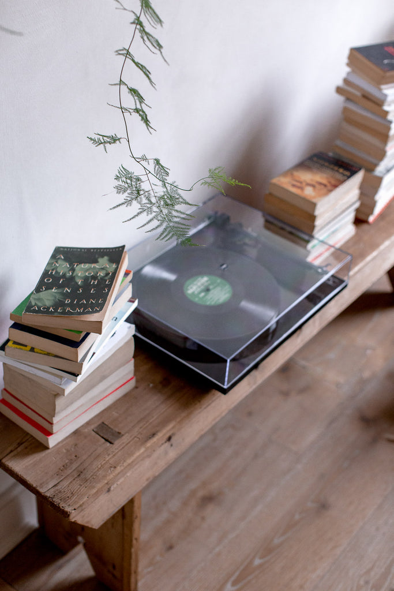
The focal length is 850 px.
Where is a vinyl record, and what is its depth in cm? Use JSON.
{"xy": [207, 292], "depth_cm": 165.5}
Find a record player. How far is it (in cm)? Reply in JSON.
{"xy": [229, 291], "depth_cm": 166.2}
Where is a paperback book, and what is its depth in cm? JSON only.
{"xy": [77, 288], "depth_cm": 136.2}
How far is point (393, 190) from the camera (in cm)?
211.2
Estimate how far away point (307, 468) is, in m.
1.999
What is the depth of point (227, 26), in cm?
166.4
